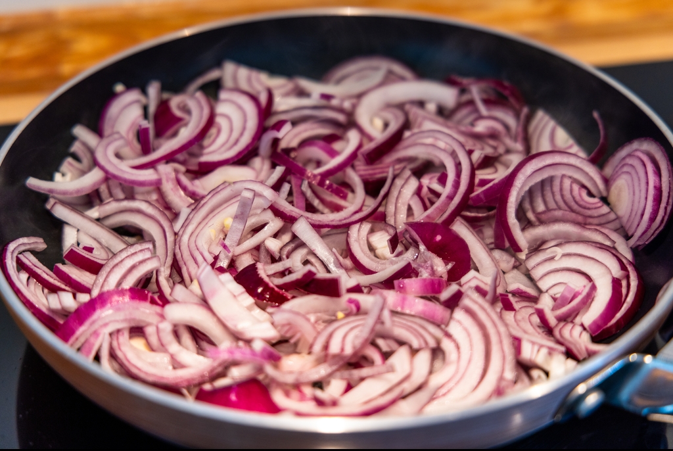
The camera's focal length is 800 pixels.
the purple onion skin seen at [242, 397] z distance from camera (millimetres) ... 303
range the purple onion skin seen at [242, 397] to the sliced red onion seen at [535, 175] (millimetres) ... 173
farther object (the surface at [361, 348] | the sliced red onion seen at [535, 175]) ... sliced red onion seen at [535, 175]
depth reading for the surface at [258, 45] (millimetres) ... 468
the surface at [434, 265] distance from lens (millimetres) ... 351
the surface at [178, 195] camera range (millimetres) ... 386
